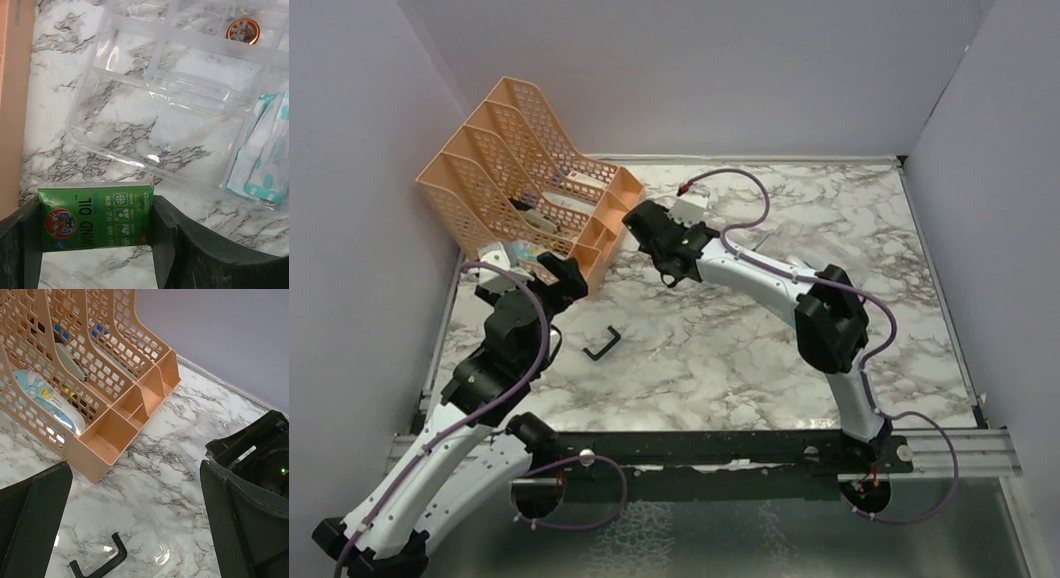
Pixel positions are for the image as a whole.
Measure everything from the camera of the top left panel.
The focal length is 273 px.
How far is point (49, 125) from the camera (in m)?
0.29
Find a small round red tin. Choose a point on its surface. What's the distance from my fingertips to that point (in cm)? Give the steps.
Where the fingertips would meet: pixel (98, 200), depth ≈ 14.9 cm
Small round red tin: pixel (245, 29), depth ≈ 22.5 cm
Ahead = object depth - fingertip depth = 22.5 - 14.9 = 7.6 cm
Right of the fingertips ≈ 11.9 cm
Down from the fingertips ≈ -13.3 cm
Total distance = √(ahead² + right² + down²) = √(7.6² + 11.9² + (-13.3)²) = 19.4 cm
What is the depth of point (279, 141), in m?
0.22
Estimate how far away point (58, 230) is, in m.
0.13
